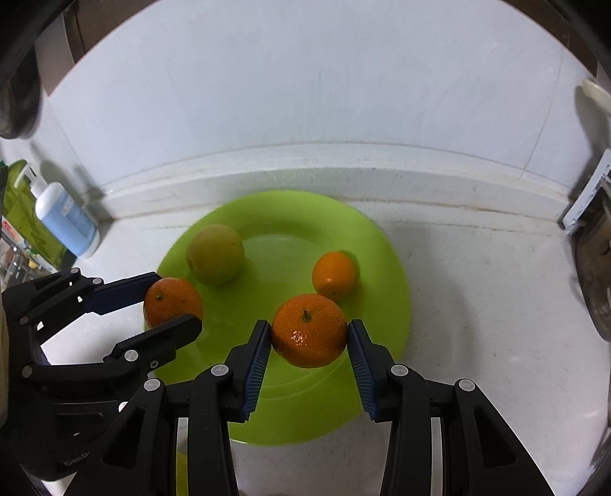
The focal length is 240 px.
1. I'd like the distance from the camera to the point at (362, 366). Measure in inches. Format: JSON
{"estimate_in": 3}
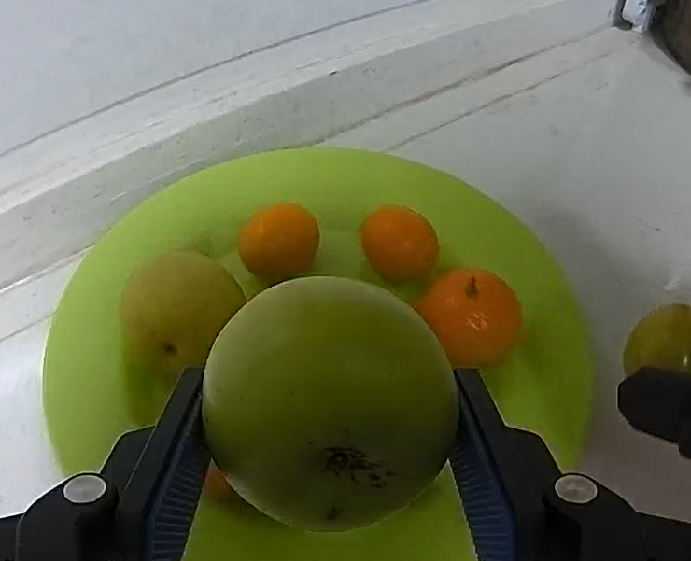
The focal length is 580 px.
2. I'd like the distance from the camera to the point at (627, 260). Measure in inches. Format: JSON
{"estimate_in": 11}
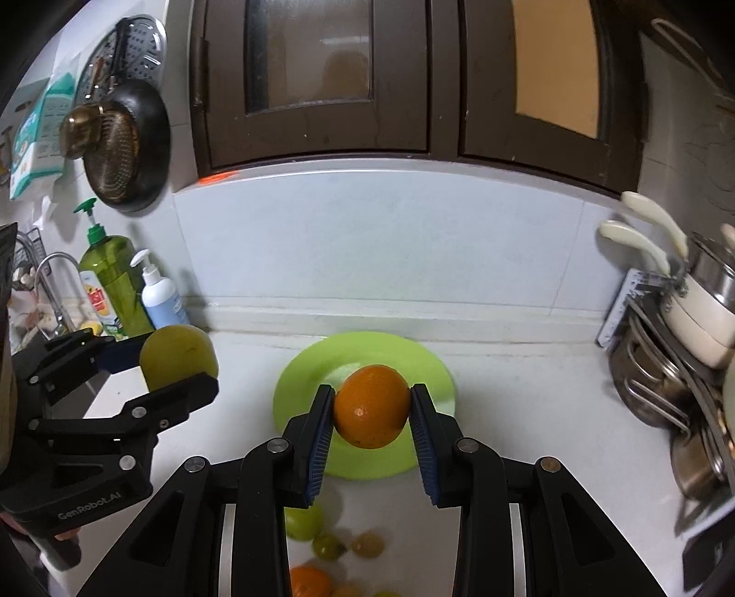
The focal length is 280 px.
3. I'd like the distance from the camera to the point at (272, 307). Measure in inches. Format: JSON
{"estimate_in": 17}
